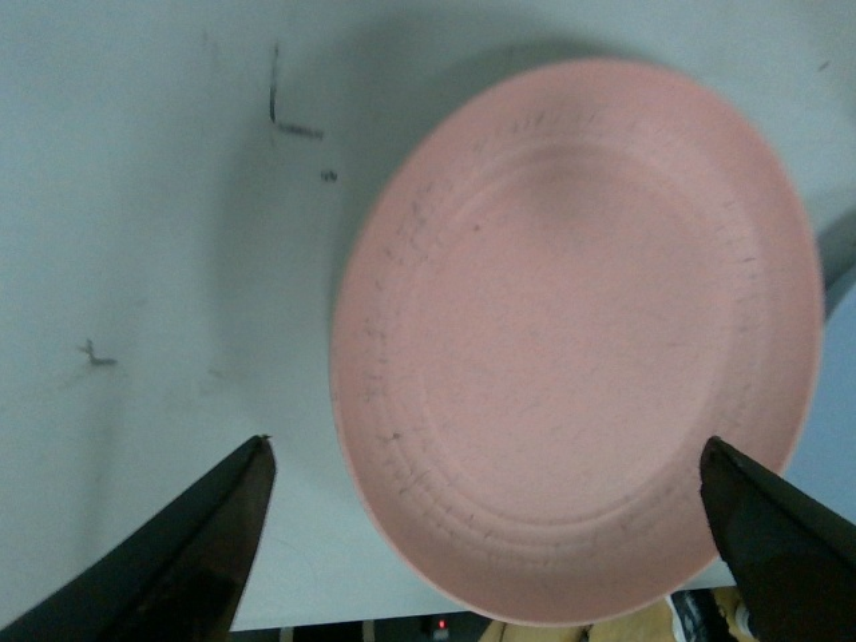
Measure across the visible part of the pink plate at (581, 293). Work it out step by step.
Real span ~ 21.7 cm
Edge pixels: (406, 559), (743, 119)
Span in the image = sqrt((743 - 406)**2 + (559 - 119)**2) = 554 px
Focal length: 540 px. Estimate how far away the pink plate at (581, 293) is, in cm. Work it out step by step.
Distance = focal length * real span / span in the image = 540 * 21.7 / 554 = 21.2 cm
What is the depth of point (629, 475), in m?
0.246
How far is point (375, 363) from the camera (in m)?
0.197
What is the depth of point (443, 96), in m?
0.213
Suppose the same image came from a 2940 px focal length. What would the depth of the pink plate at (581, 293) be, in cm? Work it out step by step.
Distance = focal length * real span / span in the image = 2940 * 21.7 / 554 = 115.2 cm
